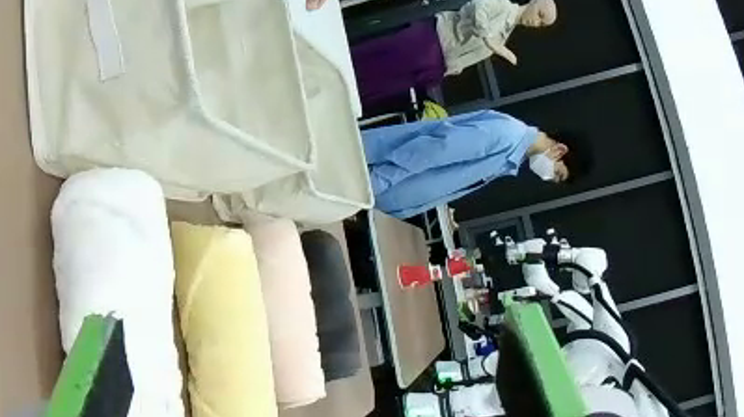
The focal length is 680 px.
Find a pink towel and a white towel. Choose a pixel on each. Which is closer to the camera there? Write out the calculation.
Pink towel: at (299, 380), depth ≈ 71.1 cm
White towel: at (112, 248), depth ≈ 43.1 cm
Compare the depths: 43.1 < 71.1
Closer: white towel
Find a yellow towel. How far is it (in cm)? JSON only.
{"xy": [220, 306], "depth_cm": 58.2}
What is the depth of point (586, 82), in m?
4.452
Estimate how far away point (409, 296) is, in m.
2.455
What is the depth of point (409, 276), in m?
2.341
